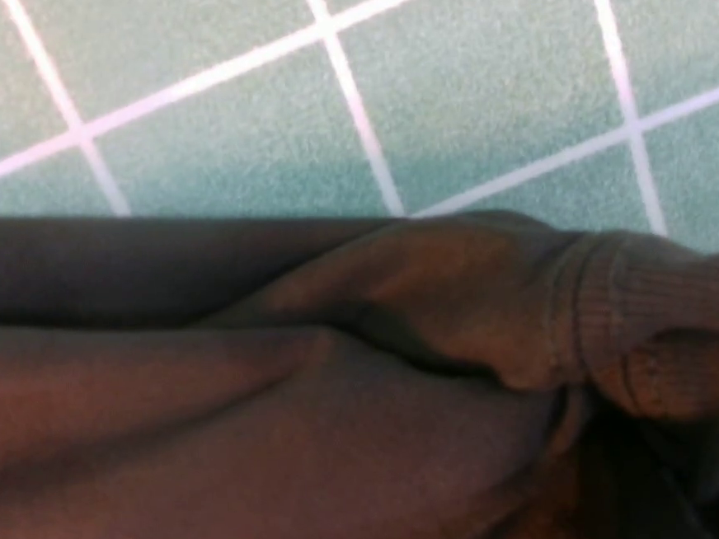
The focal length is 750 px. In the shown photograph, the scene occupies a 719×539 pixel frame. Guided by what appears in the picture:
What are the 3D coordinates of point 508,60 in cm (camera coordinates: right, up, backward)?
(2.6, 3.6, -12.9)

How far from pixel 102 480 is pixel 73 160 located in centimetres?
5.5

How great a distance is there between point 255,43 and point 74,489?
0.267 feet

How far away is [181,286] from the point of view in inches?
5.12

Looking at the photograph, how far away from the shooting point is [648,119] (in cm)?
13.4

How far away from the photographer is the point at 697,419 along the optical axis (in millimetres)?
90

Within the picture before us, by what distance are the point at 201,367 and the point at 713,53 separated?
4.04 inches

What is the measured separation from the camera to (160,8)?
124 millimetres

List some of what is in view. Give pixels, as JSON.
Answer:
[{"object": "shirt", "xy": [669, 324]}]

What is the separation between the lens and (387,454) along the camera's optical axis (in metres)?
0.12

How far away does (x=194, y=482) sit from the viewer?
4.89 inches

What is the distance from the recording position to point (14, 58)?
0.418 ft

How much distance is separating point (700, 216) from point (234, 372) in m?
0.09

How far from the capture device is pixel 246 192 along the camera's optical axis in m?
0.13

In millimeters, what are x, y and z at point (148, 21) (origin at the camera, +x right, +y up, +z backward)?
(-35, 41, -125)
